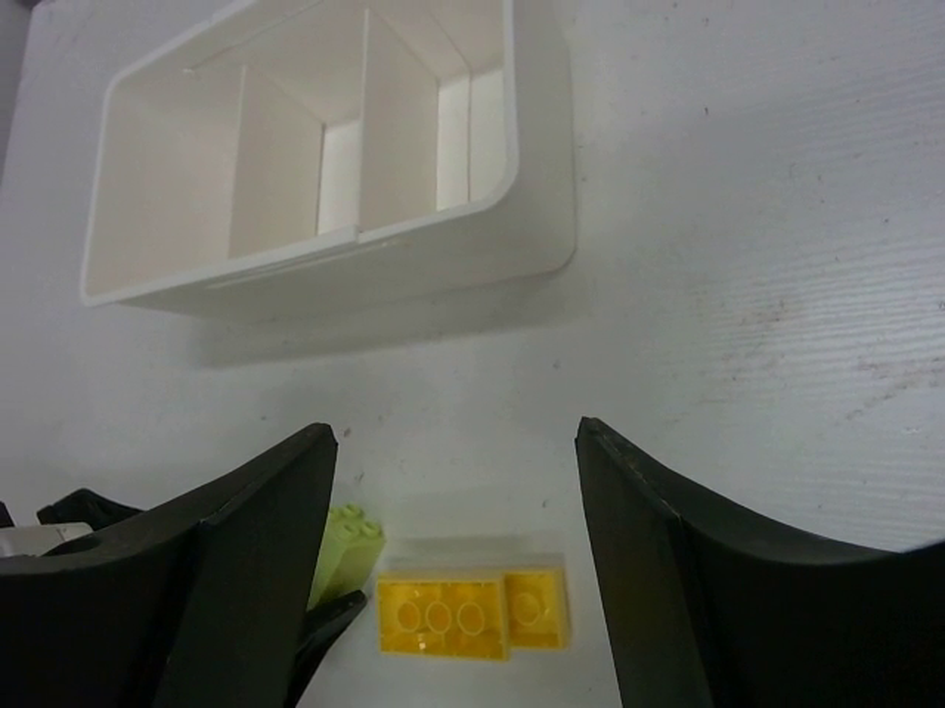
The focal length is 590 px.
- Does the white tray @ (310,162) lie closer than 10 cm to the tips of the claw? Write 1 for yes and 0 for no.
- 0
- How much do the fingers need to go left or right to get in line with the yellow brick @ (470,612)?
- right by 0.3 cm
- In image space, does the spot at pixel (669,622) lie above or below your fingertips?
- below
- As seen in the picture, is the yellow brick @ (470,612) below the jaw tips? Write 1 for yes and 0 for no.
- 1
